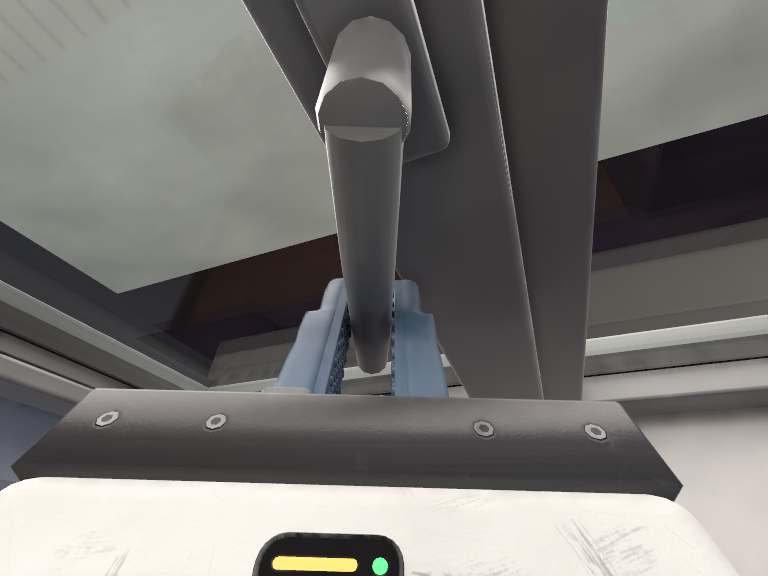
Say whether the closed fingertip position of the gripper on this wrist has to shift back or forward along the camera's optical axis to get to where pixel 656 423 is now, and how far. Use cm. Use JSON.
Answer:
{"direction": "forward", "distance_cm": 22.4}

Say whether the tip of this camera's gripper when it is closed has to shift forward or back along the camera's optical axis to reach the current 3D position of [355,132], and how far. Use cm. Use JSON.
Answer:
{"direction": "back", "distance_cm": 8.8}

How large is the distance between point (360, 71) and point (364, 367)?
0.124m

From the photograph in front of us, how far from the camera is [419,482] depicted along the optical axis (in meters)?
0.060

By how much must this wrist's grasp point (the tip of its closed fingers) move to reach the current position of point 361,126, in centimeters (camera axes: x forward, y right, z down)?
(-8.6, 0.0, -3.9)

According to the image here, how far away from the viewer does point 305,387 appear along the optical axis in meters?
0.096

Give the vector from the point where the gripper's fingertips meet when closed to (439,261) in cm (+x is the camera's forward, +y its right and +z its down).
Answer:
(1.4, 3.2, -1.8)

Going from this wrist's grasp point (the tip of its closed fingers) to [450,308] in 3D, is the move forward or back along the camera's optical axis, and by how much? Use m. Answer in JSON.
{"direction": "forward", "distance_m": 0.046}

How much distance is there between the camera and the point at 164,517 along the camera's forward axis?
0.052m

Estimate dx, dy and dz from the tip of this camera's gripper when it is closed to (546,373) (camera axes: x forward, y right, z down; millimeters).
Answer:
(159, 148, 71)

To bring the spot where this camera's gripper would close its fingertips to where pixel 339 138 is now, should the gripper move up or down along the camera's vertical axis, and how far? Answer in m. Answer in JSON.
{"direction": "up", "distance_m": 0.035}

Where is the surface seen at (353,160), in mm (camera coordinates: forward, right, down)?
(78, -6, -27)

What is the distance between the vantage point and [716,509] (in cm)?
33.4

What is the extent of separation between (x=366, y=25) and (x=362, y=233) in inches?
1.89

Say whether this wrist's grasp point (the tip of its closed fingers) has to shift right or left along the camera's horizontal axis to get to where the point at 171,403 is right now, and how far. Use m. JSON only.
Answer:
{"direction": "left", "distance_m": 0.038}

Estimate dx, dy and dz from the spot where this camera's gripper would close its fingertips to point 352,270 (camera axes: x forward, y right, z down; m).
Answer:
(-0.056, -0.004, -0.010)

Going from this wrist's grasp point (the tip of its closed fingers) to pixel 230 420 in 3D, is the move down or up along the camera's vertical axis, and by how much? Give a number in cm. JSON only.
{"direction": "down", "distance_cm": 2.0}

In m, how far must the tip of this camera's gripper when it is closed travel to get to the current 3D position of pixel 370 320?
0.035

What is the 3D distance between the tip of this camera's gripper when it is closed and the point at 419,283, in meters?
0.038
